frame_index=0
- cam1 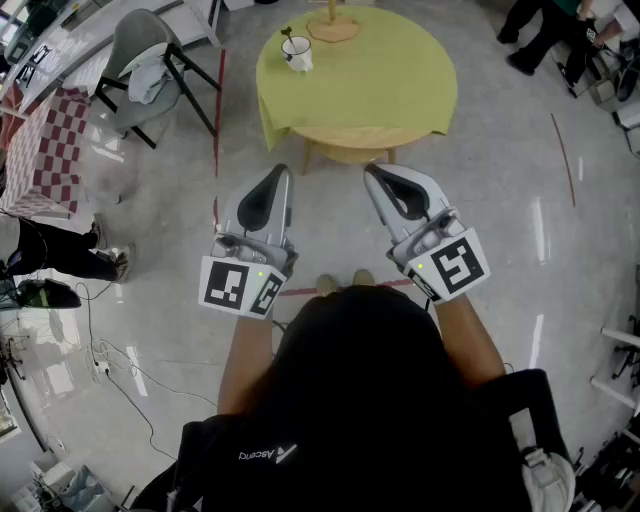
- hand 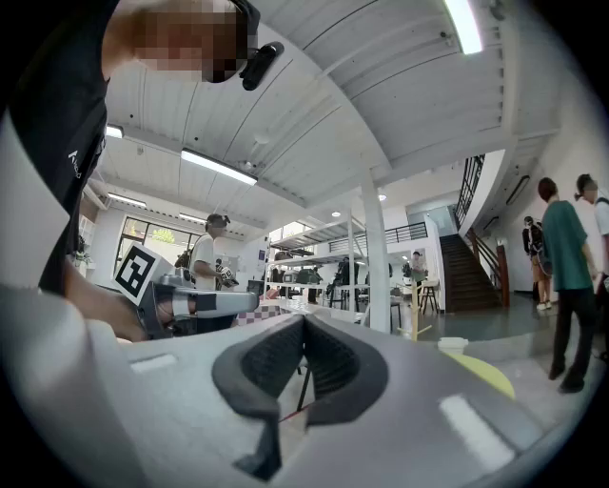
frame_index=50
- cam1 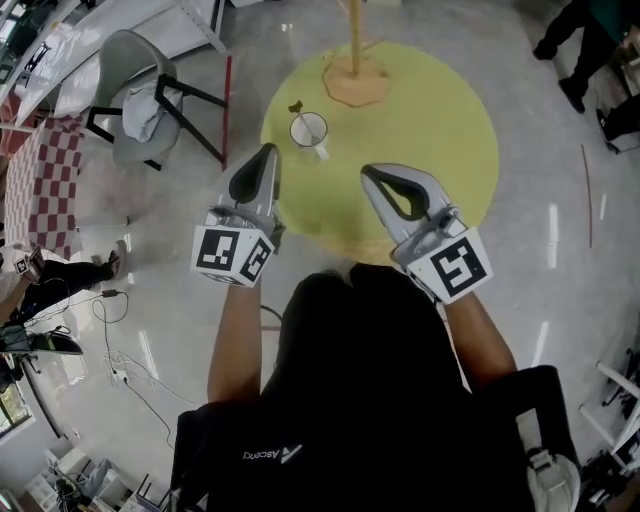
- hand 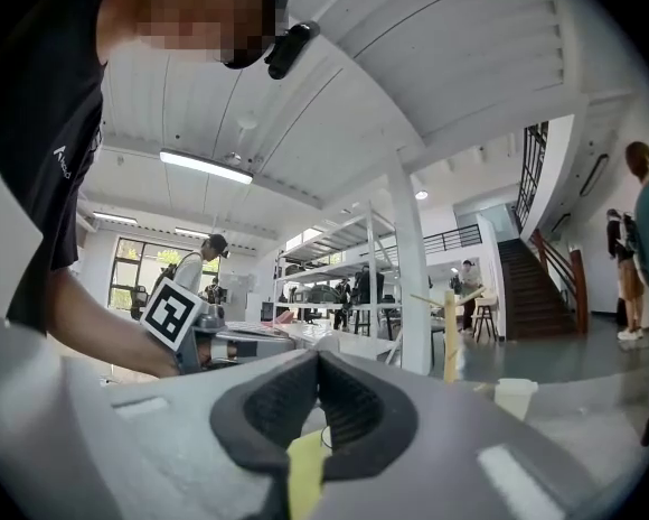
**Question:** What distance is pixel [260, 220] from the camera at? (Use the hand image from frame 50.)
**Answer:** 3.71 metres

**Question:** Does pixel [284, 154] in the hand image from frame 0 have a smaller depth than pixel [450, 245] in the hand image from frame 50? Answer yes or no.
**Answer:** yes

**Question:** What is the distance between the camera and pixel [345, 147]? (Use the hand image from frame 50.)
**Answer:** 1.88 metres

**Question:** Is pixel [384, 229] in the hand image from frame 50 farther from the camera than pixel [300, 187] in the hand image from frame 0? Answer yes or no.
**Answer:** no

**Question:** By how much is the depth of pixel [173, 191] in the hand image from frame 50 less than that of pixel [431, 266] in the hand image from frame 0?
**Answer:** 0.48 metres

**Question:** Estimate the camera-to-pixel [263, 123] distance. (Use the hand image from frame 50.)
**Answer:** 1.52 metres

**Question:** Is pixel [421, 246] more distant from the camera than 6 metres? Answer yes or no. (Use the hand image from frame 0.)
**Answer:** no

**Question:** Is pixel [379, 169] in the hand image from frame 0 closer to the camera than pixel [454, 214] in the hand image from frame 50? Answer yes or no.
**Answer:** yes

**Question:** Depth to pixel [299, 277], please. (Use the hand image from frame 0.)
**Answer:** 2.71 metres

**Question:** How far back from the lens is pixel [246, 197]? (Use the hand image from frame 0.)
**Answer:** 3.10 metres

